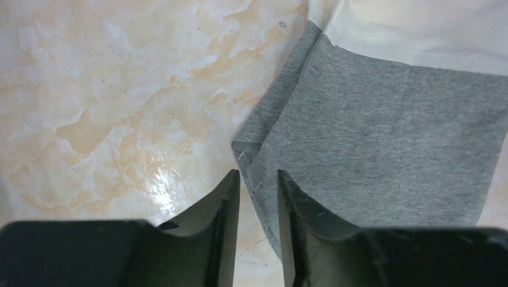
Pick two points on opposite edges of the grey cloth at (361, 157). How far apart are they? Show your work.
Physical size ≈ 18.5 cm
Opposite edges: (244, 124), (486, 192)
Size in the image = √((486 − 244)² + (192 − 124)²) = 251 px
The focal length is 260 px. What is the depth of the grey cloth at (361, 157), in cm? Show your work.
Depth = focal length × physical size ÷ size in the image = 260 × 18.5 ÷ 251 = 19.2 cm
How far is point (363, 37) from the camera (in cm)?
18.1
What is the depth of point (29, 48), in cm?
18.8
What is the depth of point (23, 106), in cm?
19.1
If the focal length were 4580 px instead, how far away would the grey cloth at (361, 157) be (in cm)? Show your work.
Depth = focal length × physical size ÷ size in the image = 4580 × 18.5 ÷ 251 = 337.6 cm
